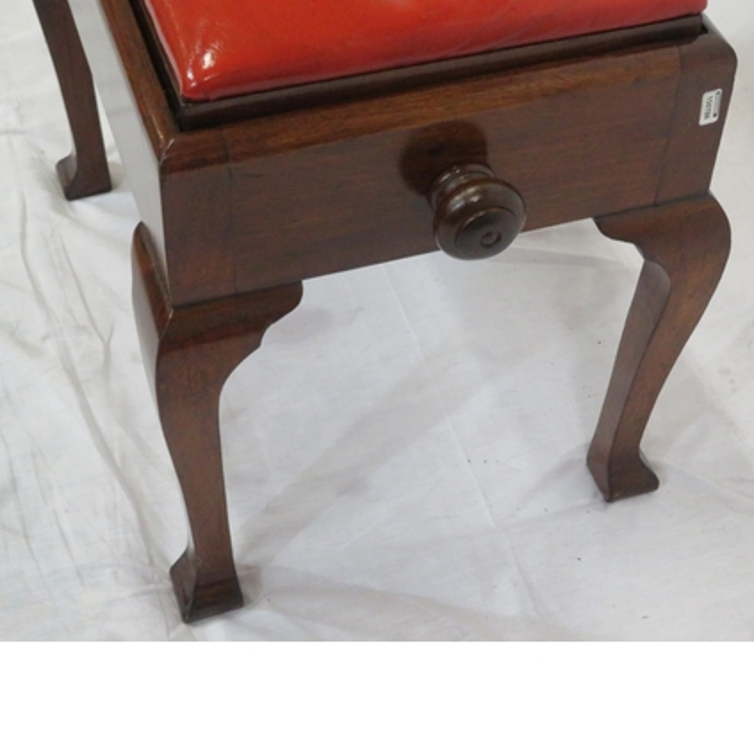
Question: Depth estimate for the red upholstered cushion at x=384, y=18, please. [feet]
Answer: 4.2

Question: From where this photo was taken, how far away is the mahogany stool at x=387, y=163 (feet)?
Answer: 4.3

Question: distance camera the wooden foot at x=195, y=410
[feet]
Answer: 4.6

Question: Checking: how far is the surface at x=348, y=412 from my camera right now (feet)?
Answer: 5.7

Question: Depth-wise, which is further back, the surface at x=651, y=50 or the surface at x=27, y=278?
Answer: surface at x=27, y=278

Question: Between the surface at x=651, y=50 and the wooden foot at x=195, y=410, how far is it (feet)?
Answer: 1.2

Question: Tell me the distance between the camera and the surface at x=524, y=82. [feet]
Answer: 4.3

